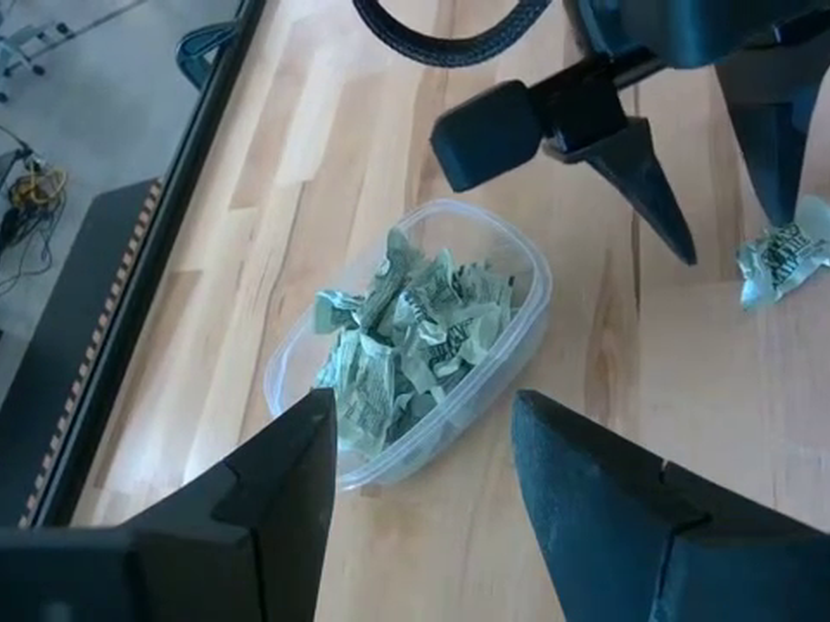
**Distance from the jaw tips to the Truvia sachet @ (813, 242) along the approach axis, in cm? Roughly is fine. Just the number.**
13

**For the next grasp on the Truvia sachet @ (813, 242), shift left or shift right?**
right

